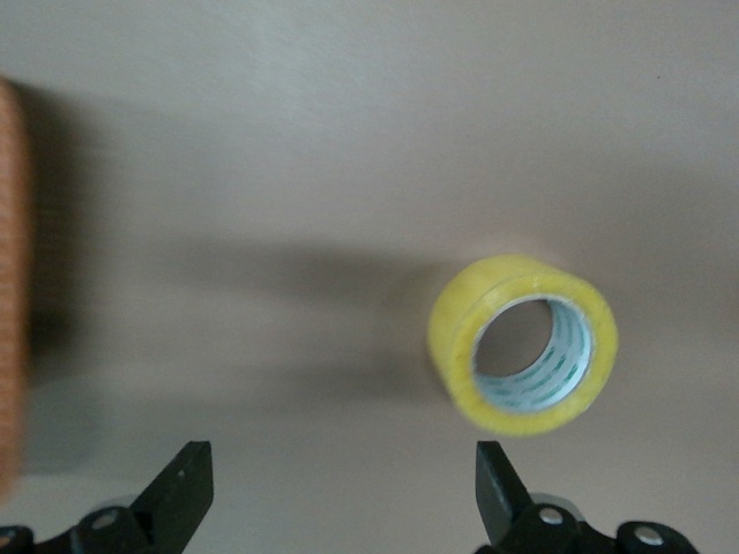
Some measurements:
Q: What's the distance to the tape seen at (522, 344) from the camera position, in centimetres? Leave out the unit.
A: 32.2
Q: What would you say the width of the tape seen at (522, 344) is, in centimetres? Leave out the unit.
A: 12.0
